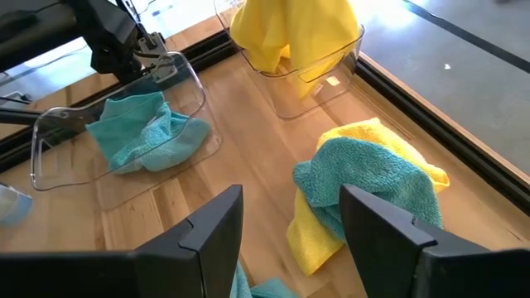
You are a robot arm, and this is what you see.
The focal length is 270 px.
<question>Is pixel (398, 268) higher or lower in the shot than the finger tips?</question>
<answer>Lower</answer>
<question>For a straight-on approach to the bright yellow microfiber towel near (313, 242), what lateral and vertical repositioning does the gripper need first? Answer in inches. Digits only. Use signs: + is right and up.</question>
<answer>1.6, -6.4</answer>
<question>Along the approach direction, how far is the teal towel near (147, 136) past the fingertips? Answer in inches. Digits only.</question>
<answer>12.2</answer>
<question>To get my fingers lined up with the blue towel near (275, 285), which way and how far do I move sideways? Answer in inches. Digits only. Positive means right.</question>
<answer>-0.2</answer>
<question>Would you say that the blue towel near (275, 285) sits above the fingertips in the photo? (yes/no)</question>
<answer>No</answer>
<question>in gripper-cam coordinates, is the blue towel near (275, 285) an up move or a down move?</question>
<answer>down</answer>
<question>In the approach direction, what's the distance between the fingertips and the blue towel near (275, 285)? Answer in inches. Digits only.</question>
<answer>5.4</answer>
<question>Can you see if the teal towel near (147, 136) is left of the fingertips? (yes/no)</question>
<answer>Yes</answer>
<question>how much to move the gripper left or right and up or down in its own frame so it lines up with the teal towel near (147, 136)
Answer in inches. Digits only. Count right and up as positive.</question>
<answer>-8.2, -3.0</answer>
